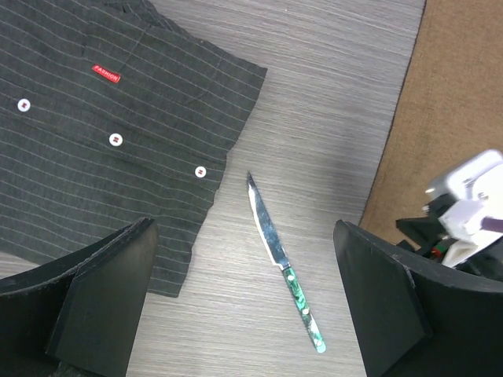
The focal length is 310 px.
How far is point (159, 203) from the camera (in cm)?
31.8
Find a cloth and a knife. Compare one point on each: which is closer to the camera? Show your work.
Cloth: at (124, 110), depth ≈ 28.2 cm
Knife: at (275, 249), depth ≈ 36.4 cm
Depths: 28.2 < 36.4
Closer to the camera: cloth
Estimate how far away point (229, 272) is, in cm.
36.2
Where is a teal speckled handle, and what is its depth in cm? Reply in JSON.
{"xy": [288, 274], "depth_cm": 36.5}
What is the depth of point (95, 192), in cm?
29.0
